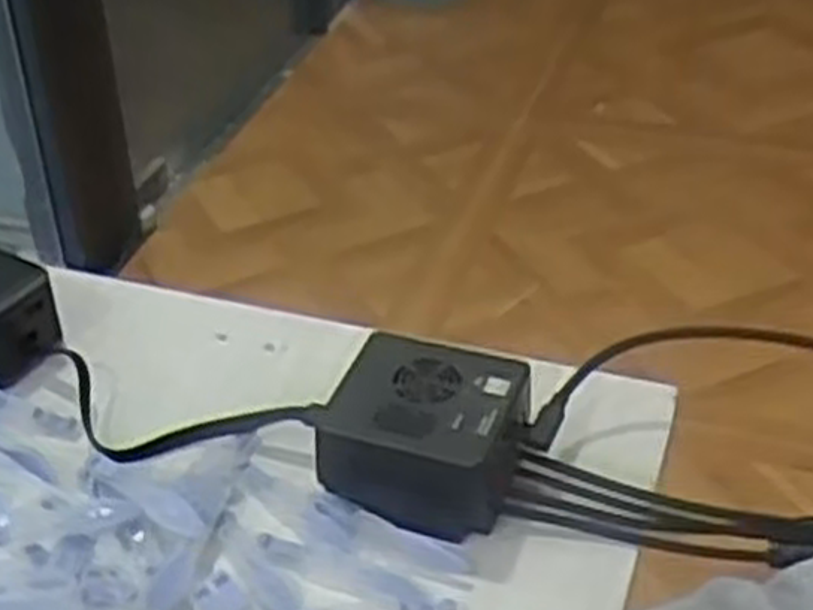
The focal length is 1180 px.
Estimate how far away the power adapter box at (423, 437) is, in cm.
53.0
